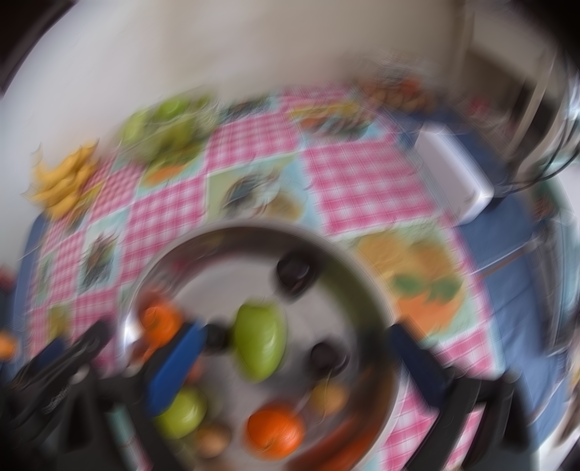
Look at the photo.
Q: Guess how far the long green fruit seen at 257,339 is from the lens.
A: ~5.4 inches
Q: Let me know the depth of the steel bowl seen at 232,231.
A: ~7.0 inches
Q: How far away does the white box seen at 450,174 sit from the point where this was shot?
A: ~7.0 inches
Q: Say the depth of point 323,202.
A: ~8.5 inches
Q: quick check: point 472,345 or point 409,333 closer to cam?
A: point 409,333
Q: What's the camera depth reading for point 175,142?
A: ~10.8 inches
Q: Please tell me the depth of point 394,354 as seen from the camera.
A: ~3.6 inches
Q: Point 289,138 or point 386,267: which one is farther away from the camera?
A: point 289,138
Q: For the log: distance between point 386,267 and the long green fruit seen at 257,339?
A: ~4.7 inches
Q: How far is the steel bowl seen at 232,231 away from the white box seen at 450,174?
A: ~8.7 inches
